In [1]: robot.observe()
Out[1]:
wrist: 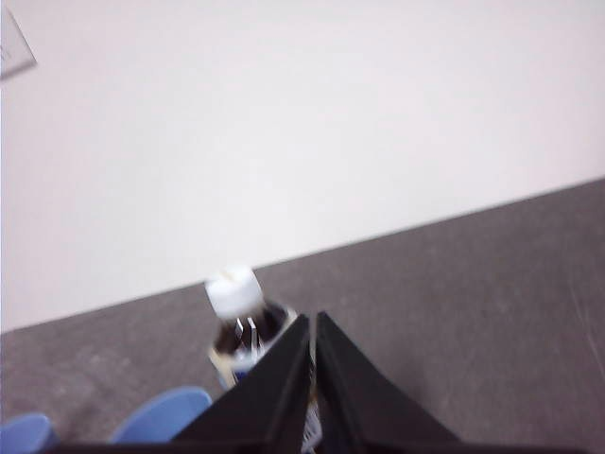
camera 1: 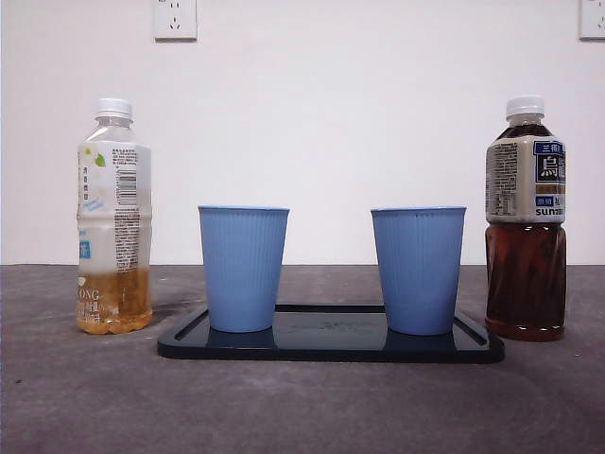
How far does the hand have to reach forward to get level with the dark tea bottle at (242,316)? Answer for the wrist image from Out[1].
11.4 cm forward.
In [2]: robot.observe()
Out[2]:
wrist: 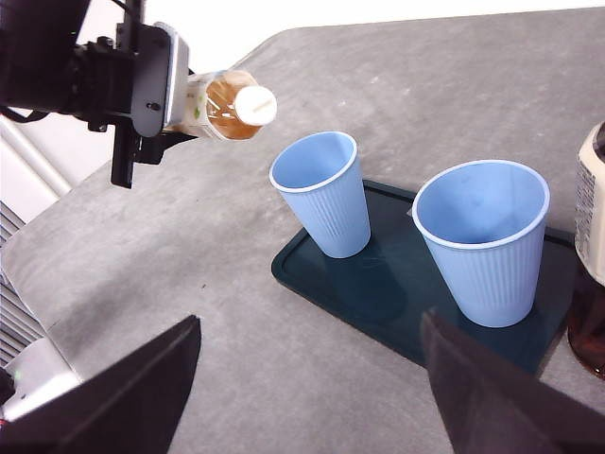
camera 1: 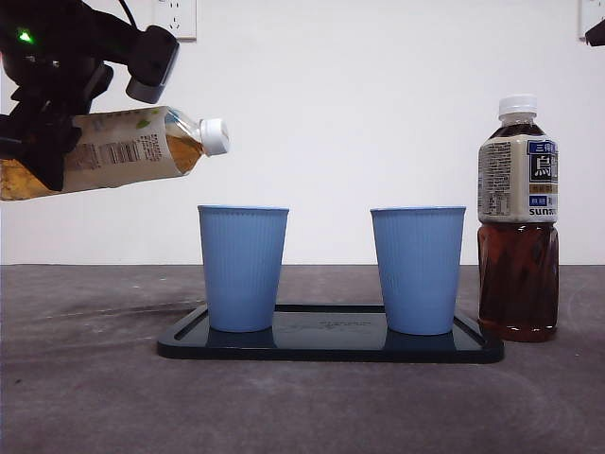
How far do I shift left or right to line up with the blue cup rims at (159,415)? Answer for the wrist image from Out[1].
Probably 11.9 cm to the left.
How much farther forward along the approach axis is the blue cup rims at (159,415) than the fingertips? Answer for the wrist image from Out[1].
Close to 15.6 cm.
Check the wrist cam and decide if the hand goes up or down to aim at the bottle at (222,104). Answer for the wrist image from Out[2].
Head up to aim at the bottle at (222,104).
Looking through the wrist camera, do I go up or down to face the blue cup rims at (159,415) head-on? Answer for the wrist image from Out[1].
The answer is down.
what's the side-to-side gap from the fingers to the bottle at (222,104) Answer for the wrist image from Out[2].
Something like 6.1 cm to the left.
